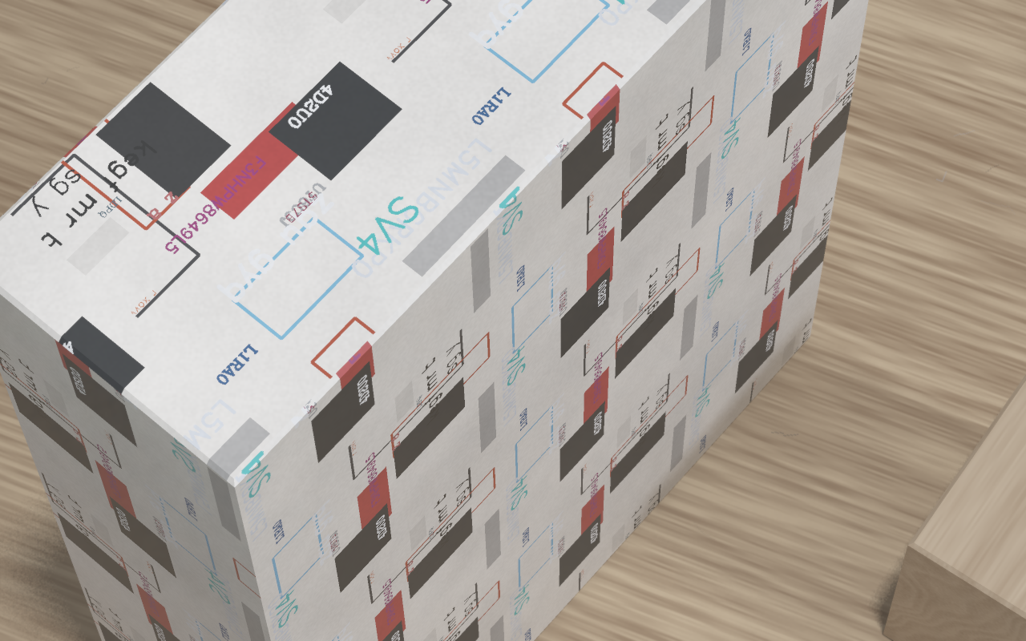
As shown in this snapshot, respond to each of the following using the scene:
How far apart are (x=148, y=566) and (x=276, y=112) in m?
0.101

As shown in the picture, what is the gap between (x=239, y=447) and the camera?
0.485 metres

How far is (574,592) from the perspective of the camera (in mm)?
698

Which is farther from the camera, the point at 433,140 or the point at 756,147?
the point at 756,147

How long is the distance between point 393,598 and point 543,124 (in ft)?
0.386

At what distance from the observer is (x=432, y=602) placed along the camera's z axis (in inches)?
24.06

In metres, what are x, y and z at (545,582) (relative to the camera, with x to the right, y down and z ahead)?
(0.007, 0.054, 0.672)

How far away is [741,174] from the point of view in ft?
1.961

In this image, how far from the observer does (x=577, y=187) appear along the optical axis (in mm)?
524

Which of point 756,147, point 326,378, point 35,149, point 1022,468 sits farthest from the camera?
point 35,149

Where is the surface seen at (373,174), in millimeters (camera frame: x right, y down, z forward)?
(-22, -23, 504)

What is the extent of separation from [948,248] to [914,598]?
10.1 cm

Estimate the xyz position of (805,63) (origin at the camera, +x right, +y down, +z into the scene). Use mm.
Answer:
(53, -46, 586)

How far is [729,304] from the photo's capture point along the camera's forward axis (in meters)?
0.650

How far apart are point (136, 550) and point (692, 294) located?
0.405ft

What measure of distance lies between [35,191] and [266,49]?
4.3 cm

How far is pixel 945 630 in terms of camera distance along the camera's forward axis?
0.672 meters

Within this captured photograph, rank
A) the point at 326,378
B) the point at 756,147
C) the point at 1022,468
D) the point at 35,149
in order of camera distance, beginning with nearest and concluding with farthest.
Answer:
the point at 326,378, the point at 756,147, the point at 1022,468, the point at 35,149

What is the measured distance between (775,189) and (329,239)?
0.148 metres

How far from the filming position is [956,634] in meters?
0.670

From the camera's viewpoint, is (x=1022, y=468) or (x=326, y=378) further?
(x=1022, y=468)

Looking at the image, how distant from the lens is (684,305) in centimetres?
62.4

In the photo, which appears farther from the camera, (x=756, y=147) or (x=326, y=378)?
(x=756, y=147)
